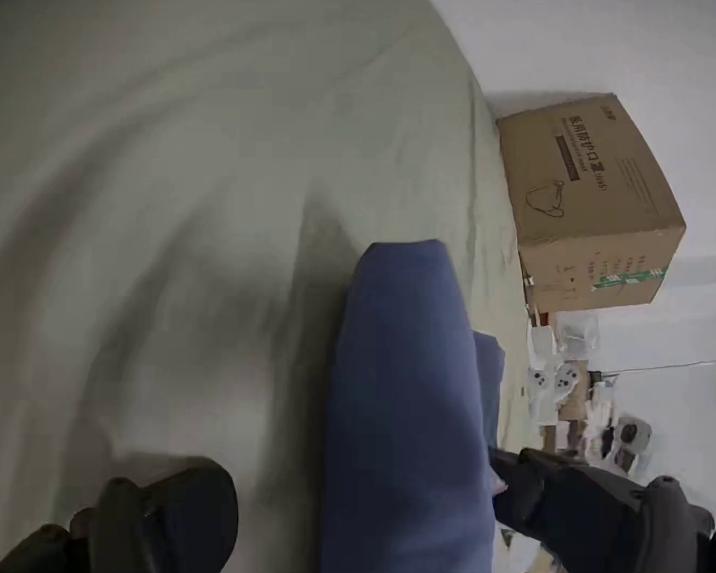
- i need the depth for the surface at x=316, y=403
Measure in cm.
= 11.8
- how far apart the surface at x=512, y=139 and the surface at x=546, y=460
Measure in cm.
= 108.7
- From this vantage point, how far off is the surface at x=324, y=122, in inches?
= 6.0
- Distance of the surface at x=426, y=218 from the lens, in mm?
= 235
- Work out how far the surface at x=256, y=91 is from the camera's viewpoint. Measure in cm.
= 11.8
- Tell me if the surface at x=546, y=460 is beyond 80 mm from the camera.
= yes
